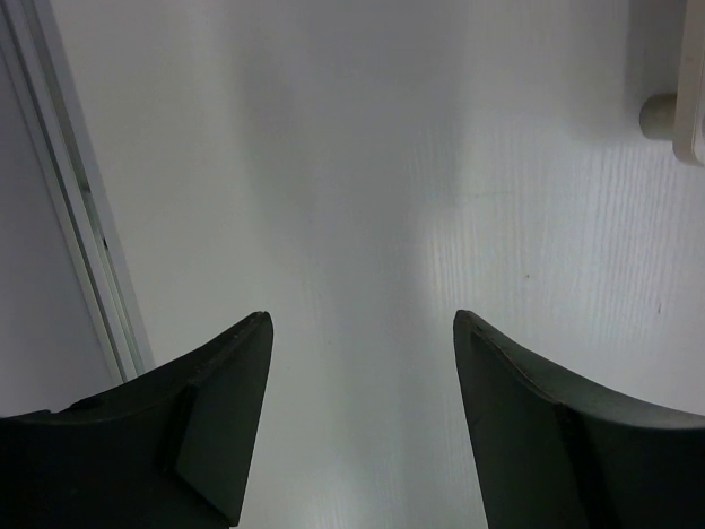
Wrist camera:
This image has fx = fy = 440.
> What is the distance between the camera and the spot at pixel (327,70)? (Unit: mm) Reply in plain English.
The spot at pixel (327,70) appears at a camera distance of 250 millimeters.
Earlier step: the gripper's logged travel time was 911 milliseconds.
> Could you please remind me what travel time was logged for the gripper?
911 milliseconds
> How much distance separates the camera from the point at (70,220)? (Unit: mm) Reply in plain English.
The distance from the camera to the point at (70,220) is 327 millimeters.
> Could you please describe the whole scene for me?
Two dark gripper fingers reach in from the lower corners over a pale, mostly empty surface in dim light. A straight strip with pale and dark lines runs along the left side. Part of a pale object with a rounded, peg-like piece shows at the upper right.
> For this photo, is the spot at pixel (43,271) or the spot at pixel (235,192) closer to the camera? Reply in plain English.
When the spot at pixel (43,271) and the spot at pixel (235,192) are compared by distance to the camera, the closer is the spot at pixel (235,192).
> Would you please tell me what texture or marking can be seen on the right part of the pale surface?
It has faint, fine streaks running roughly up and down, with a couple of tiny dark specks.
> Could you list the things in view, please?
Two dark gripper fingers, a pale surface, a lined strip, and a pale object with a peg-like piece.
